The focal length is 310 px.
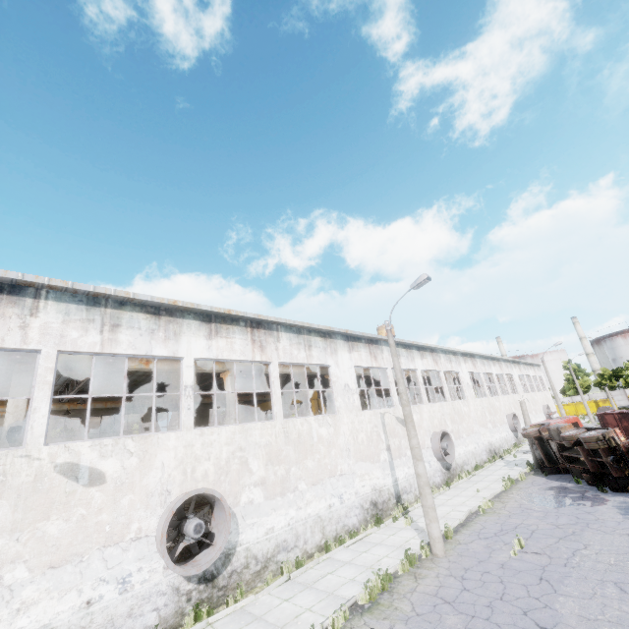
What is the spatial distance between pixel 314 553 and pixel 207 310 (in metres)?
10.7

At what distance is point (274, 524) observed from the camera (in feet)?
39.7

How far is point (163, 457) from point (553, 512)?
53.6ft

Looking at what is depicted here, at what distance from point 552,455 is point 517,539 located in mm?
12827

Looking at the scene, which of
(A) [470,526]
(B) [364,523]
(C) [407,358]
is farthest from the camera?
(C) [407,358]

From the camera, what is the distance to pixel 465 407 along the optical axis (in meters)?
27.9

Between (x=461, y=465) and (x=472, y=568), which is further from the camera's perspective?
(x=461, y=465)

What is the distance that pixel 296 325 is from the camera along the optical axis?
1617 cm

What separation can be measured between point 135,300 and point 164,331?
1488mm

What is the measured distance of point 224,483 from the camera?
445 inches

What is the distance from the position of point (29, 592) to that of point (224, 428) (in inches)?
238

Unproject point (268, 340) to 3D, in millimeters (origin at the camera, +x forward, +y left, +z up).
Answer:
(14922, 2168, -1236)

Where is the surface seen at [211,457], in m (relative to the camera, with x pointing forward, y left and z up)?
(11.30, 3.69, -5.14)

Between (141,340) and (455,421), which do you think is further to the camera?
(455,421)

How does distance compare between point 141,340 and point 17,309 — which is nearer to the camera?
point 17,309

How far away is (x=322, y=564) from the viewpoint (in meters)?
11.9

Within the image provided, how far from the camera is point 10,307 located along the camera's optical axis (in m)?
8.85

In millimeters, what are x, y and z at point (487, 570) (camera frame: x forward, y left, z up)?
(9812, -5412, -7988)

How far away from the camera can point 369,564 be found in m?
11.4

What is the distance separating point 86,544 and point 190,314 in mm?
7491

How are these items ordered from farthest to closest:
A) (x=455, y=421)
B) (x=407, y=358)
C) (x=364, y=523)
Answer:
(x=455, y=421)
(x=407, y=358)
(x=364, y=523)

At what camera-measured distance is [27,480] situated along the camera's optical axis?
796cm

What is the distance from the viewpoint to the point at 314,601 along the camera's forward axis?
31.0 ft
